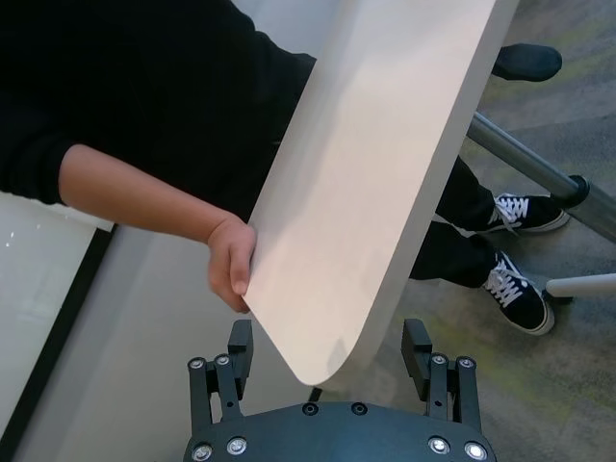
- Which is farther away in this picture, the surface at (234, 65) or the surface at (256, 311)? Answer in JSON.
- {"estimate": "surface at (234, 65)"}
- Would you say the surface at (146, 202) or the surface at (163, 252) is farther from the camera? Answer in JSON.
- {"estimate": "surface at (163, 252)"}
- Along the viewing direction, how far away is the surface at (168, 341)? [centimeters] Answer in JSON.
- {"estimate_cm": 137.1}
